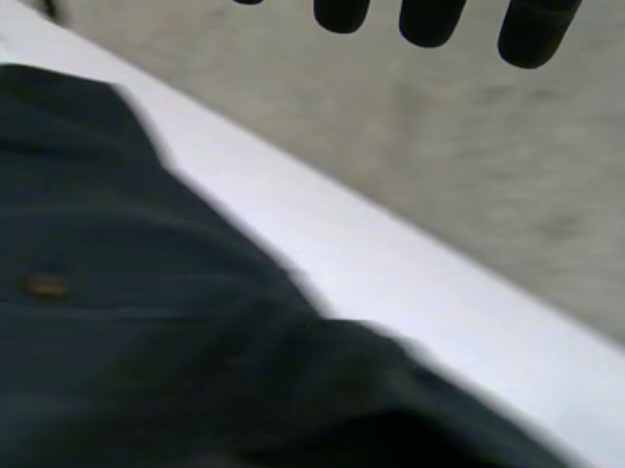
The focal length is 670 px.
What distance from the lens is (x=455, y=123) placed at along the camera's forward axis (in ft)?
2.20

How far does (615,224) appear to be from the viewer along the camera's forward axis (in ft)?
2.08

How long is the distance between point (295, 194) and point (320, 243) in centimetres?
9.4

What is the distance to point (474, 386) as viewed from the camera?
44.8 cm

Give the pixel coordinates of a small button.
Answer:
[42,287]

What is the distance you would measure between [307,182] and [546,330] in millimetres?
260

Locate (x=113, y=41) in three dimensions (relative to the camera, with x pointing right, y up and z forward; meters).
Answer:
(-0.245, 0.239, 0.806)

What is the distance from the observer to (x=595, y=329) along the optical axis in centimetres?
65.9

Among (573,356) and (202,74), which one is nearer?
(573,356)

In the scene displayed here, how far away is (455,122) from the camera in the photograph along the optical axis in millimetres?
670

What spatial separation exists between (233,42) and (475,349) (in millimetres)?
436

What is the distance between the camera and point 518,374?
496mm

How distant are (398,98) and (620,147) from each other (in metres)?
0.20

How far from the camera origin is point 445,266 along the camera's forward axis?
0.64m

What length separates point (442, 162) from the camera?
68.3 cm

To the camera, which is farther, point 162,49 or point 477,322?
point 162,49

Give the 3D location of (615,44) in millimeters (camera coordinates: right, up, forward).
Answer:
(253, 159, 606)
